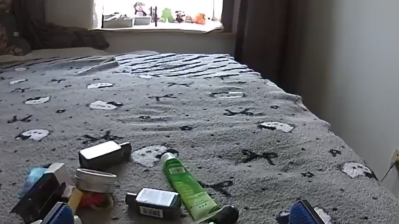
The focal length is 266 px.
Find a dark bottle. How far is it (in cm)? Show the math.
Location: (156, 203)
Opposite edges: (152, 218), (156, 188)
Size in the image = sqrt((156 - 152)**2 + (218 - 188)**2) = 30 px
Real size ~ 4.4 cm
Depth = focal length * real size / size in the image = 266 * 4.4 / 30 = 39.0 cm
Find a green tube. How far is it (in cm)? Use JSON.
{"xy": [186, 188], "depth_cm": 42.9}
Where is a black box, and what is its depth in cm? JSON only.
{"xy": [104, 155], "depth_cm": 47.8}
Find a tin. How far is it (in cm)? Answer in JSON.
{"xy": [95, 181], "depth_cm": 38.5}
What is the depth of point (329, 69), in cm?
148.9
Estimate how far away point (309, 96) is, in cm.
173.5
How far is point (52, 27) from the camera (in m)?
1.627
